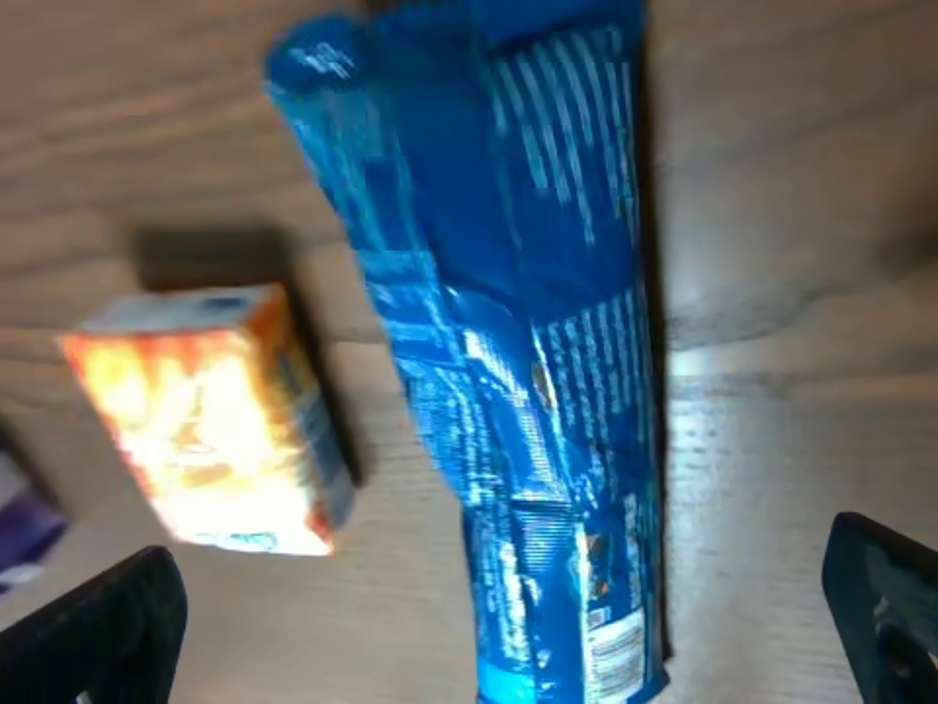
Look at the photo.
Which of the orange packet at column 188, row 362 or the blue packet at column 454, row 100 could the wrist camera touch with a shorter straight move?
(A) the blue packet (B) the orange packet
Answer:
A
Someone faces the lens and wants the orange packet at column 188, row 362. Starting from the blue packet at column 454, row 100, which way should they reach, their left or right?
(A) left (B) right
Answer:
B
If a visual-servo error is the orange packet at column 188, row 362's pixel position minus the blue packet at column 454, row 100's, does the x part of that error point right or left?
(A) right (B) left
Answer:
B
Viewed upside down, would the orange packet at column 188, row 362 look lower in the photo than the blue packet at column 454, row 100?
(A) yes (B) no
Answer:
B
